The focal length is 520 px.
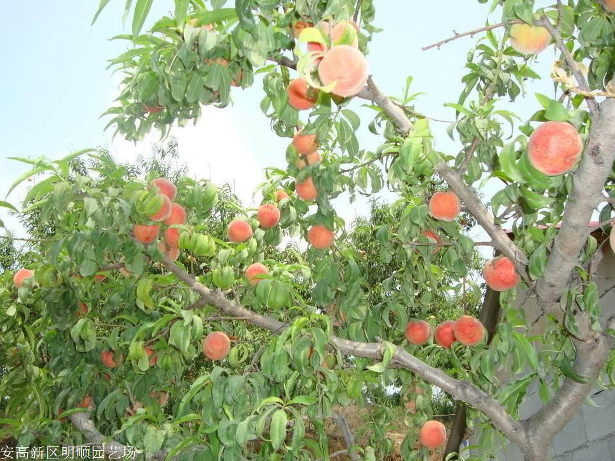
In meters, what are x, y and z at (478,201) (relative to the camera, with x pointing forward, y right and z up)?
(1.13, 0.37, 0.06)

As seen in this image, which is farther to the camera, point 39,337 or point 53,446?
point 39,337

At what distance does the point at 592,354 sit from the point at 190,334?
3.13ft

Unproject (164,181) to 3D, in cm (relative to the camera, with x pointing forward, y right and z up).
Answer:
(154, -42, 15)

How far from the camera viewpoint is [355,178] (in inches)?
57.1

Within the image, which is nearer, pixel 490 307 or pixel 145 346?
pixel 145 346

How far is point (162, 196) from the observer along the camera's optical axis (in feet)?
4.52

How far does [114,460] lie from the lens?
156 cm

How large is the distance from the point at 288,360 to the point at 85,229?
65cm

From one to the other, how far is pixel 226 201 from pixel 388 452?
3.27ft

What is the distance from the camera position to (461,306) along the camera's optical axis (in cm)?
352

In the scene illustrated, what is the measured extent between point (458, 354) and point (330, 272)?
35.4 inches

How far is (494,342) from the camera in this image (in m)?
1.26

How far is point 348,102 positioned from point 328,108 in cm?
4

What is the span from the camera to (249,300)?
1.74 m

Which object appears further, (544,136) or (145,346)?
(145,346)

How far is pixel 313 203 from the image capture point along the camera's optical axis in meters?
1.52

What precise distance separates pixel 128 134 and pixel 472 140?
763 millimetres

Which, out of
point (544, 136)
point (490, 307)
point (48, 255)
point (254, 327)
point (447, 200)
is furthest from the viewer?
point (254, 327)

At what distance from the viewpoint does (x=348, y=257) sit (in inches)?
60.3

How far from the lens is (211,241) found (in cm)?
155

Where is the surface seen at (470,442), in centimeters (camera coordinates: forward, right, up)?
(274, 85, -111)

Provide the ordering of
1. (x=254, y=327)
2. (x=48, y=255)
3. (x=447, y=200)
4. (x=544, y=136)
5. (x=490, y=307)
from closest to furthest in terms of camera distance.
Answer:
(x=544, y=136) < (x=447, y=200) < (x=48, y=255) < (x=490, y=307) < (x=254, y=327)
